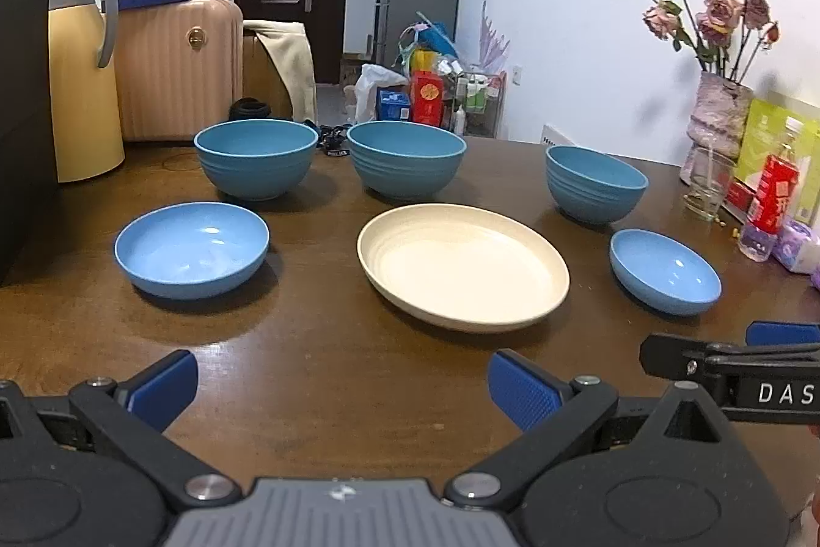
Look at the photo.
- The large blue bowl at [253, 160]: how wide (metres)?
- 0.133 m
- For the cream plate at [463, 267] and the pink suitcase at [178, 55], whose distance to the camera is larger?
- The pink suitcase
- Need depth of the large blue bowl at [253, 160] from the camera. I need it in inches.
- 19.3 in
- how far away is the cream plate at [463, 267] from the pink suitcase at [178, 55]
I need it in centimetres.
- 54.0 cm
